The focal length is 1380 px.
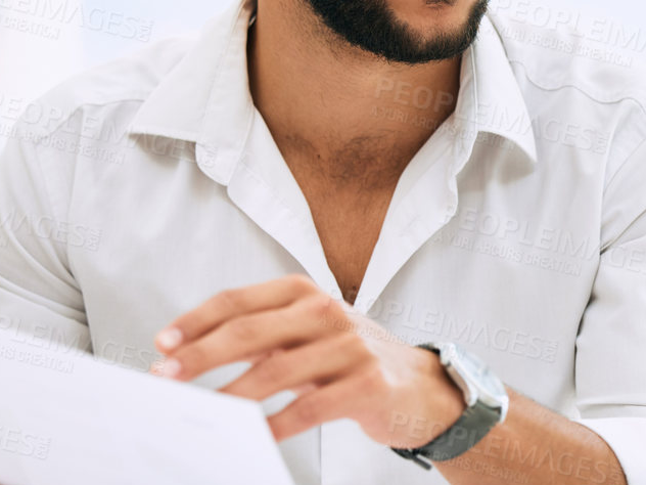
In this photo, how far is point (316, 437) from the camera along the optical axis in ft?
5.04

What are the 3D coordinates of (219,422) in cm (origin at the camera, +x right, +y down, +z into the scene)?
(-6, 11, 86)

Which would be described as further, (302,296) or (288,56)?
(288,56)

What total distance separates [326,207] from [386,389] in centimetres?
56

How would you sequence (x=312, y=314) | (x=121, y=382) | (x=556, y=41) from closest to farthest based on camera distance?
(x=121, y=382) < (x=312, y=314) < (x=556, y=41)

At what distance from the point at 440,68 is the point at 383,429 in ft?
2.13

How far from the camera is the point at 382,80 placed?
66.9 inches

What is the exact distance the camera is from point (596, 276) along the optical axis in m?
1.57

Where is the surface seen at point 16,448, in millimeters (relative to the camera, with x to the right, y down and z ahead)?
(-208, 140, 996)

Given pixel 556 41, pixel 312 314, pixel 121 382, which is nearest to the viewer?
pixel 121 382

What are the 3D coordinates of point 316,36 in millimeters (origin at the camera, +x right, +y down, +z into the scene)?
(-8, -260, 1735)

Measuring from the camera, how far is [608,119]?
163 cm

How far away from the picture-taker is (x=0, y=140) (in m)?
3.09

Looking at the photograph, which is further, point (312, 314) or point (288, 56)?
point (288, 56)

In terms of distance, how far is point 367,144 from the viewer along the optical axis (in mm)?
1709

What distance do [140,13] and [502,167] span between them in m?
1.64

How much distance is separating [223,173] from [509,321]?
1.22 feet

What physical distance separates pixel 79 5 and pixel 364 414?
7.16 feet

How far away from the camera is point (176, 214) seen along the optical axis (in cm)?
162

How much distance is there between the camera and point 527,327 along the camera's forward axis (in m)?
1.57

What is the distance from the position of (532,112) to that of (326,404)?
0.67m

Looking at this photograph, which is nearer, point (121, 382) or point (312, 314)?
point (121, 382)

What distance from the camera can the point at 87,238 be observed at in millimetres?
1623
